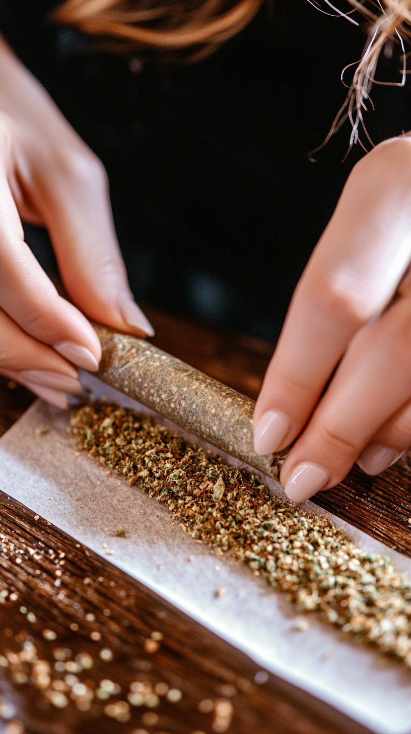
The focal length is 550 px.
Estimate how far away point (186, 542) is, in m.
0.127
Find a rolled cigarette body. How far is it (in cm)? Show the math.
Pixel: (183, 395)
Opposite edges: (93, 325), (281, 462)
Size in pixels = √((281 − 93)² + (462 − 325)²) = 233 px
Physical size ≈ 6.0 cm
Depth = focal length × physical size / size in pixels = 550 × 6.0 / 233 = 14.2 cm
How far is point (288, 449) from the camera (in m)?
0.134
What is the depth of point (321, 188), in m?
0.182
